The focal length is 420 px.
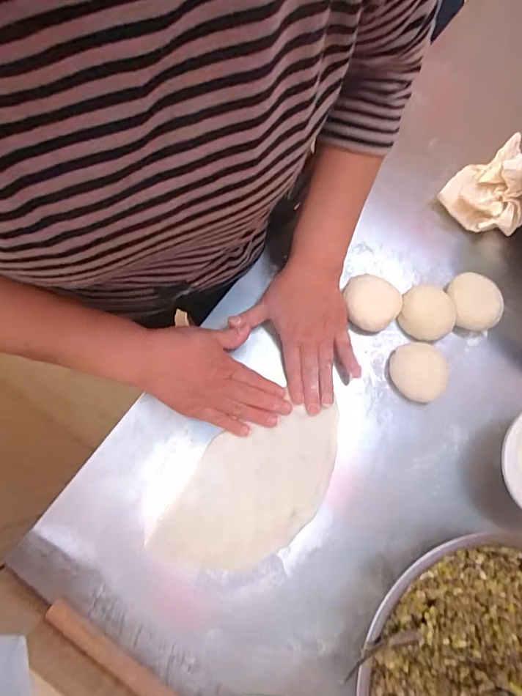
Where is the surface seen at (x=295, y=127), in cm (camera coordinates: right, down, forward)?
(2.2, -14.3, 26.8)

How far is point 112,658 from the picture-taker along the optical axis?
0.399 meters

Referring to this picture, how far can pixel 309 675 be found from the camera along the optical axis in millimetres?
406

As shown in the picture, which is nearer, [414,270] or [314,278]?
[314,278]

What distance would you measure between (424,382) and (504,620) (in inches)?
9.26

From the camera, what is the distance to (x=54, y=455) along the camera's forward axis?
1212 millimetres

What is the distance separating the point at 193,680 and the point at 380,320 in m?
0.415

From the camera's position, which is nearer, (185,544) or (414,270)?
(185,544)

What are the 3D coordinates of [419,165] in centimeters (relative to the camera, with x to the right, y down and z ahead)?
(21.0, -24.1, 55.0)

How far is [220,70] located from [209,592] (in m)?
0.444

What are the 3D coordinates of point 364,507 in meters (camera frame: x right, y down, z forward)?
(0.113, 0.174, 0.452)

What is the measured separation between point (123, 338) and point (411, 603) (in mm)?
361

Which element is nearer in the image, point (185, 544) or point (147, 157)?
point (147, 157)

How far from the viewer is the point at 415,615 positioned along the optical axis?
0.377 metres

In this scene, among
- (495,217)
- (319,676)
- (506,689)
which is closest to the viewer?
(506,689)

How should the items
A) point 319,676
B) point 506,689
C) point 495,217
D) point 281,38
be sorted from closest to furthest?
point 281,38 → point 506,689 → point 319,676 → point 495,217

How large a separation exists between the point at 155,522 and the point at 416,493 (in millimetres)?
283

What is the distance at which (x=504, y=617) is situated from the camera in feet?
1.289

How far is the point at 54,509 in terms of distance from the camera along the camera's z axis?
1.420 feet

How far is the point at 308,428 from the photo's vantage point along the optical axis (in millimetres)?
460

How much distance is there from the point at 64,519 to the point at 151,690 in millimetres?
182

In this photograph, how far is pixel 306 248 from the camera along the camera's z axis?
0.428m

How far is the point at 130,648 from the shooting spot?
406 millimetres
